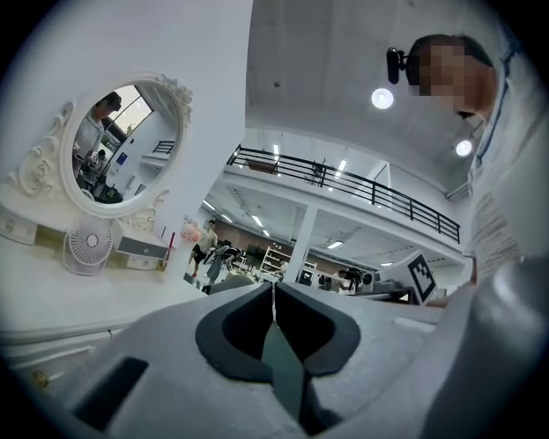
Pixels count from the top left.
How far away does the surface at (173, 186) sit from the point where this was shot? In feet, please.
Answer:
approximately 2.1 ft
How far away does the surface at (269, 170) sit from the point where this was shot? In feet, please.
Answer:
approximately 11.3 ft
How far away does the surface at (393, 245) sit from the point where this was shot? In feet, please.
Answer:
approximately 11.3 ft
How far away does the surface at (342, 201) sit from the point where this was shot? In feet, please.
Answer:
approximately 9.0 ft
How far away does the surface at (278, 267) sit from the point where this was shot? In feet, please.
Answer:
approximately 19.3 ft
